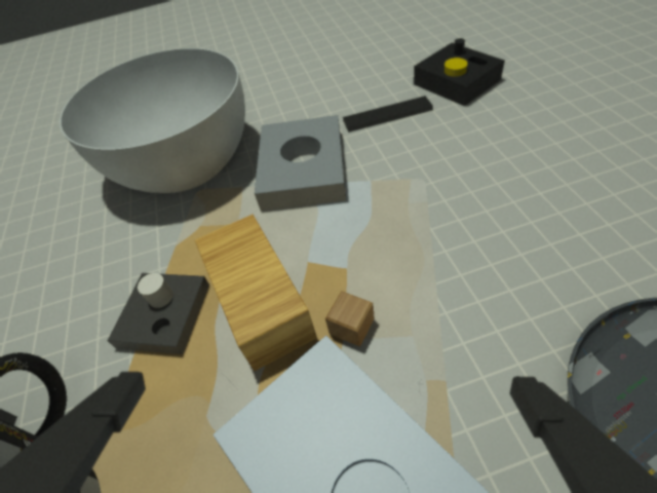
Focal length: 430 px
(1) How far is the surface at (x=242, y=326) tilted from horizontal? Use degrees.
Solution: Approximately 0°
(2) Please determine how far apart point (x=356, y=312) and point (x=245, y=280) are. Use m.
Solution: Approximately 0.081 m
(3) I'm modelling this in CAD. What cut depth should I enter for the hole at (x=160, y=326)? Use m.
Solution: Approximately 0.009 m
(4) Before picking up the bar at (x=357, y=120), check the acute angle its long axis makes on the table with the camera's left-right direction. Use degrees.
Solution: Approximately 14°
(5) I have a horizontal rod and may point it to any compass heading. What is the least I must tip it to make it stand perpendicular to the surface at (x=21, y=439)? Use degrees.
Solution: Approximately 1°
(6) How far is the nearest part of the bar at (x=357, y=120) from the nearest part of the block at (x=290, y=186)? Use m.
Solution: Approximately 0.008 m
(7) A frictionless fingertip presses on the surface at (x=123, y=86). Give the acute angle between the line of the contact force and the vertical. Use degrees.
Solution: Approximately 84°
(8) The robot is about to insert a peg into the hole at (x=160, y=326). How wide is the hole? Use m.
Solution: Approximately 0.014 m
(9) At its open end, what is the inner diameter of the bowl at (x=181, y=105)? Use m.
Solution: Approximately 0.168 m
